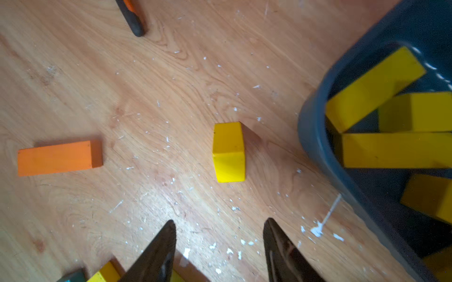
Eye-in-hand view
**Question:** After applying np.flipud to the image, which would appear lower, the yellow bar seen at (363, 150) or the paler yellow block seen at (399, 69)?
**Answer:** The paler yellow block.

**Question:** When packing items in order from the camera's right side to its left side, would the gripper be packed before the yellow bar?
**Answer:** No.

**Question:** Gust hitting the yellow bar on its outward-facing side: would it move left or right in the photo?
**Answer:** Left.

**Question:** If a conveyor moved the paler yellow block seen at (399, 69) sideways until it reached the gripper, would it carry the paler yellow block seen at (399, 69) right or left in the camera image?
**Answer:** Left.

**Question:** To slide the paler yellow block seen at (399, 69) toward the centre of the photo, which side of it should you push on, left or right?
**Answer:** Right.

